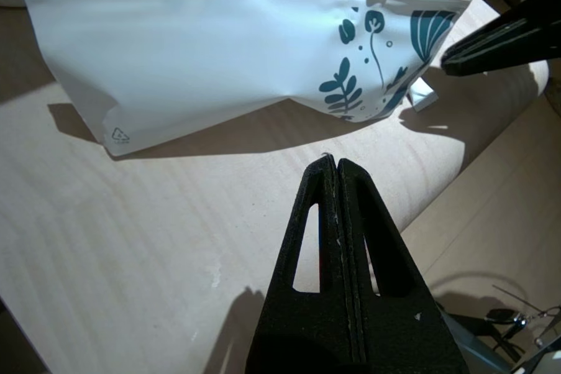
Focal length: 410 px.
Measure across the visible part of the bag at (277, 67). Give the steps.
Actual size ≈ 21.6 cm
Edge pixels: (45, 61), (422, 72)
Size in pixels = √((422 - 45)² + (72 - 61)²) = 377 px
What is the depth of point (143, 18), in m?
0.19
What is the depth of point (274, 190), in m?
0.25
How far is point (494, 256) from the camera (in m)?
1.16
